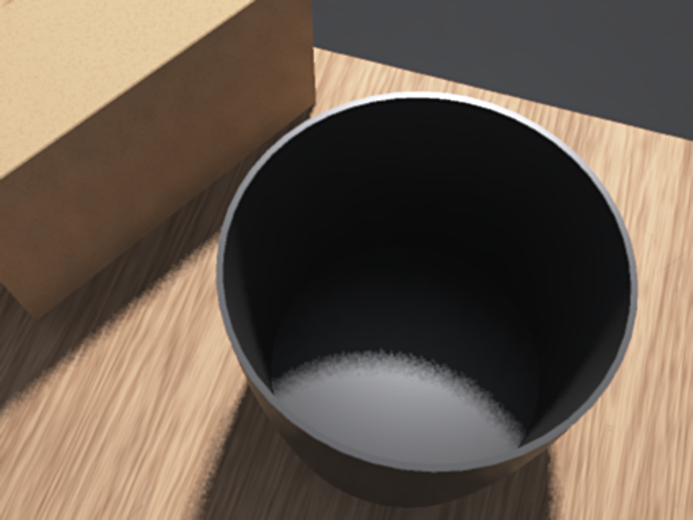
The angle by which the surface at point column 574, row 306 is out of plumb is 4°.
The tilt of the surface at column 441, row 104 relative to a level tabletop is 88°.
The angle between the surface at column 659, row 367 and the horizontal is 0°.
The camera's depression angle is 63°.
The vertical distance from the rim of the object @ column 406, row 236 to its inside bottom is 5.3 inches.
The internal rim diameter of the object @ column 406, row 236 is 6.8 inches.
